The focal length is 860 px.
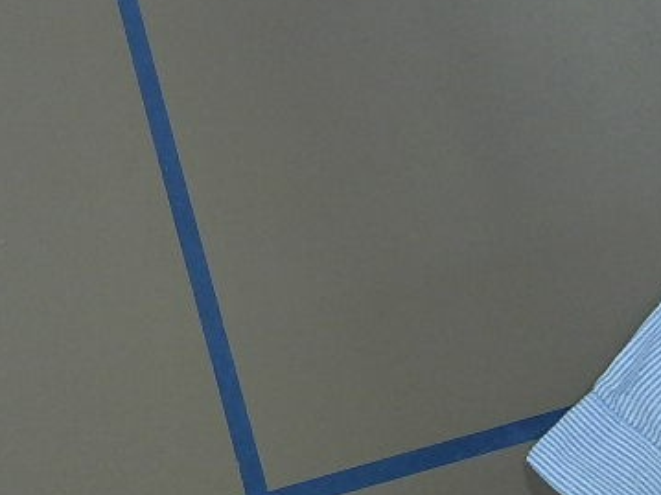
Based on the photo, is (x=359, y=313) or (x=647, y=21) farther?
(x=647, y=21)

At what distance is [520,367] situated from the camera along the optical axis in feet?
1.28

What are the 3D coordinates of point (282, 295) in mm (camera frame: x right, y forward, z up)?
(-22, 397, -22)

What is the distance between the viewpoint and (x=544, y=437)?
1.241 ft

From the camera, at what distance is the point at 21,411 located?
378mm

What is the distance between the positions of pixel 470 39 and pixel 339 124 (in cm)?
7.9

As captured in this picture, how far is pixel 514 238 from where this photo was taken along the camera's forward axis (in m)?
0.41

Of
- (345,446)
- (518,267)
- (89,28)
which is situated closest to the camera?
(345,446)

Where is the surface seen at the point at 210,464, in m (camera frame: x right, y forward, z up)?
(-0.053, 0.375, -0.097)

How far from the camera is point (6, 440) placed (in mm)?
375

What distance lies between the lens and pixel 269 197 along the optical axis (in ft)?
1.34

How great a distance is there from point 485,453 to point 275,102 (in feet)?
0.64

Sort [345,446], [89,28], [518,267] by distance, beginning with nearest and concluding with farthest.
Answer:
[345,446] → [518,267] → [89,28]

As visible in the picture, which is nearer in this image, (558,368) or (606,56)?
(558,368)

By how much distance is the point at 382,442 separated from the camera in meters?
0.38

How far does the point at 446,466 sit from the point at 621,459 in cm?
7.4

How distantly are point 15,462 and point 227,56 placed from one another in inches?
8.60

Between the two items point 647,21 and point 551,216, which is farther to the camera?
point 647,21

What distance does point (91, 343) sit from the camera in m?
0.39

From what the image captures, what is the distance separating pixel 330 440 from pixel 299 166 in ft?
0.43

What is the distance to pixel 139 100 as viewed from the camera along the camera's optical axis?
42.1 cm

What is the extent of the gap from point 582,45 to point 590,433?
19.0cm

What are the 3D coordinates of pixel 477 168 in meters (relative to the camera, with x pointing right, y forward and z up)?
(0.070, 0.416, 0.037)
